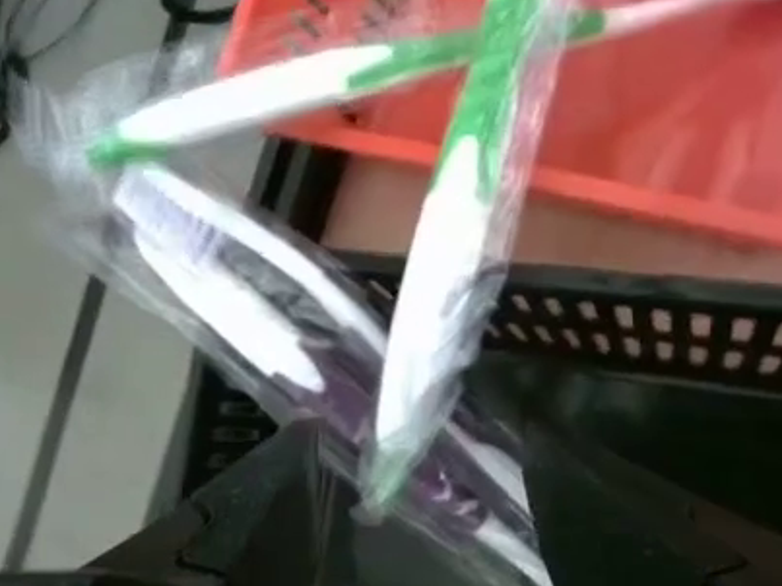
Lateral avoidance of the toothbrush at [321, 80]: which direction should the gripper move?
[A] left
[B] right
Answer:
B
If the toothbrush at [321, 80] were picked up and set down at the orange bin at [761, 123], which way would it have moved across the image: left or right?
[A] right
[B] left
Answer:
A
